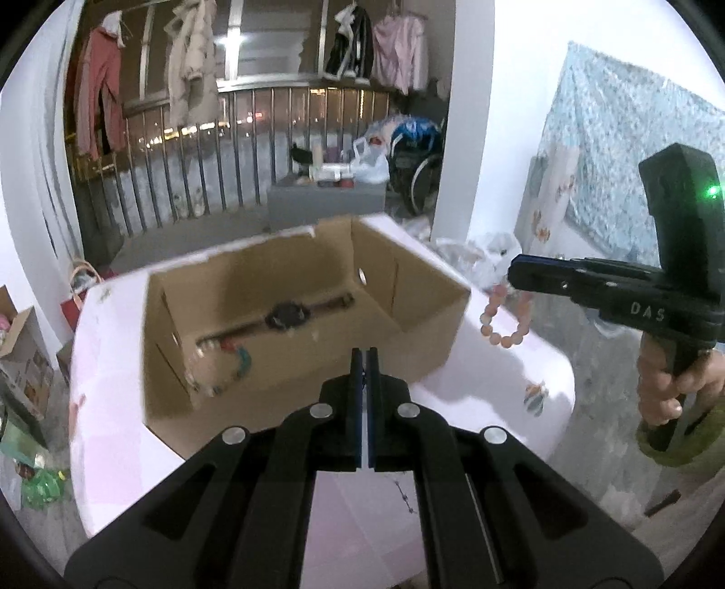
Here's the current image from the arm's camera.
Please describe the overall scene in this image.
A pale pinkish table stands in a tiled room, with an open brown box on it containing a wristwatch and a beaded bracelet. A hand on the right holds a black gripper near another beaded bracelet, while dark gripper jaws extend from the bottom of the view. In the background, clothes hang near a metal railing, and a grey cabinet and a wheel are visible.
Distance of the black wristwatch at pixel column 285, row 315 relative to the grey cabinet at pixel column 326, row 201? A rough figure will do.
0.92 meters.
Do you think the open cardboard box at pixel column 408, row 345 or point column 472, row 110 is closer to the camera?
The open cardboard box at pixel column 408, row 345.
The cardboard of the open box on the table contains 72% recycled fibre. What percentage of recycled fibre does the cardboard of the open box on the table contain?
The cardboard contains 72% recycled fibre.
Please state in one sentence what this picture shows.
The picture shows a gripper camera's view of an open box on a pale table, with a hand-held black gripper and a beaded bracelet to the right.
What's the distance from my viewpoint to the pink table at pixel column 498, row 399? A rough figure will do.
0.28 meters.
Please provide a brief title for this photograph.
Gripper View of a Tabletop Workspace
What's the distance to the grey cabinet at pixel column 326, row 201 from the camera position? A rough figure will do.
1.18 meters.
